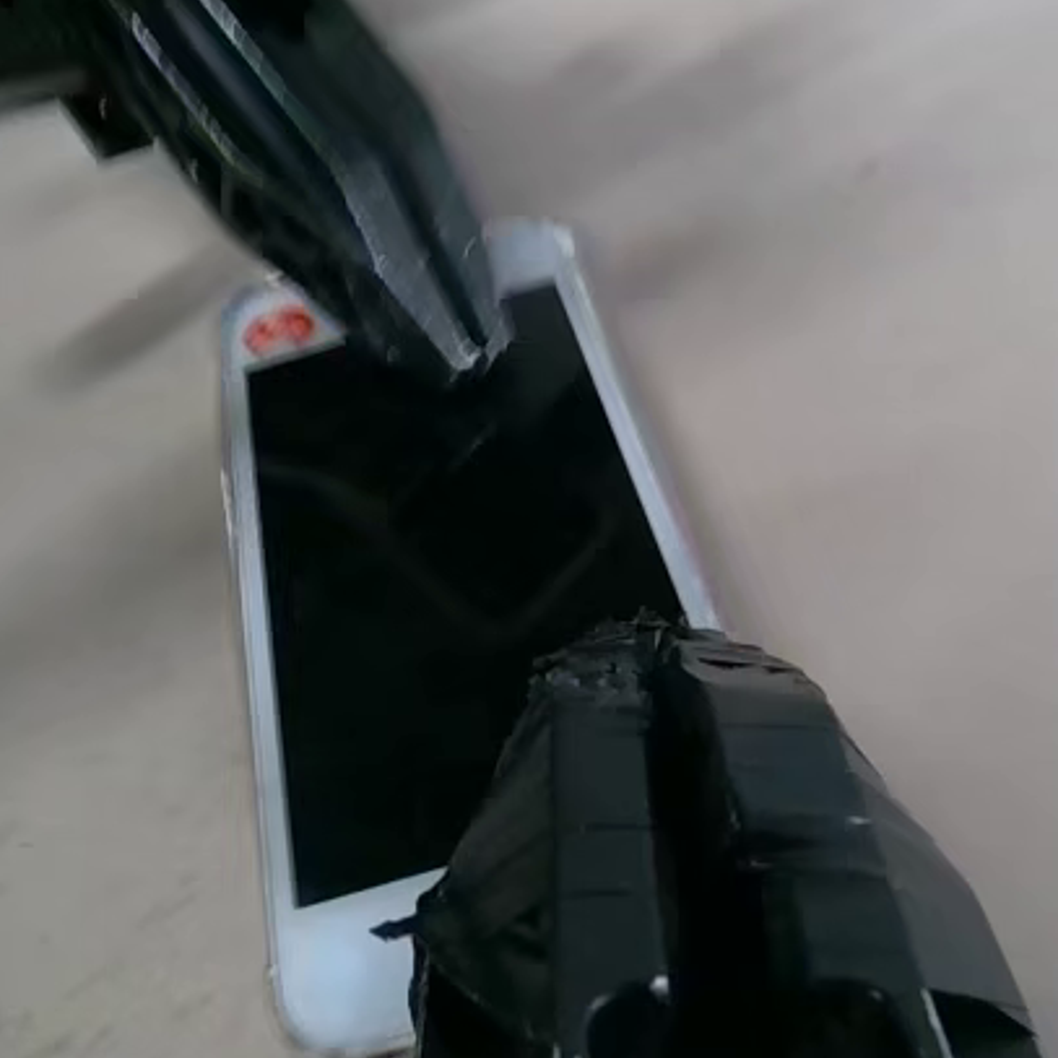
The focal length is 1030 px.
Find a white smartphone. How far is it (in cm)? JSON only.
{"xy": [393, 471], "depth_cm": 14.8}
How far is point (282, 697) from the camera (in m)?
0.134
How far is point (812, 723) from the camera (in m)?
0.072
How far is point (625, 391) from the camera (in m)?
0.152
